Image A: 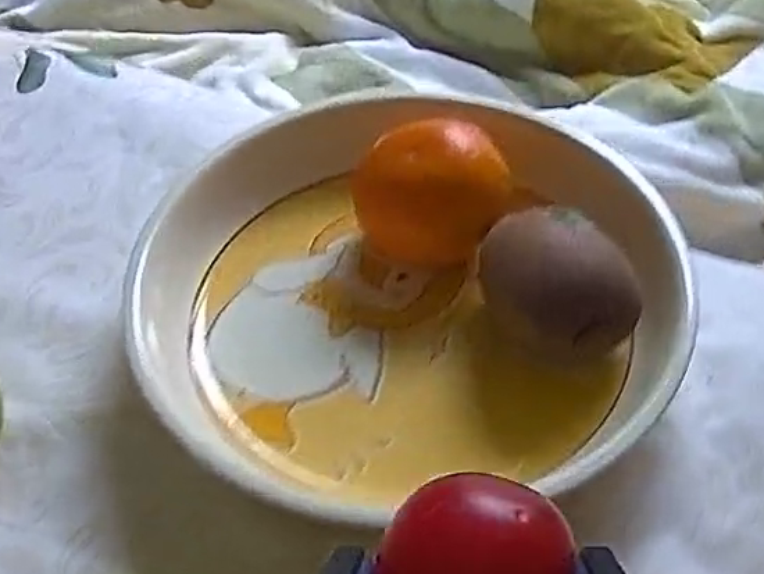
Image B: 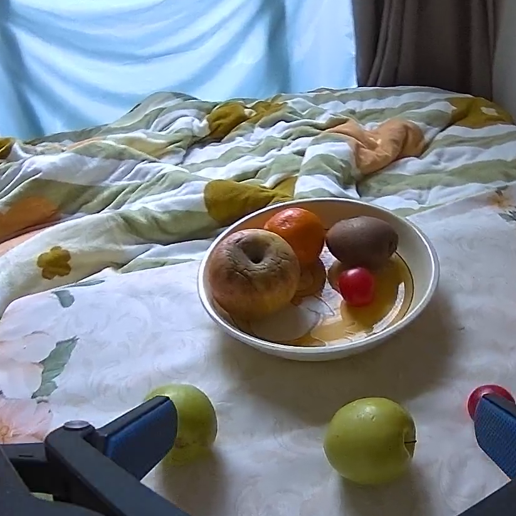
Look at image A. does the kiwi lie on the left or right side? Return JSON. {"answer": "right"}
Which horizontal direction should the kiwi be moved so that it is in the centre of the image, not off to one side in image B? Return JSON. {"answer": "left"}
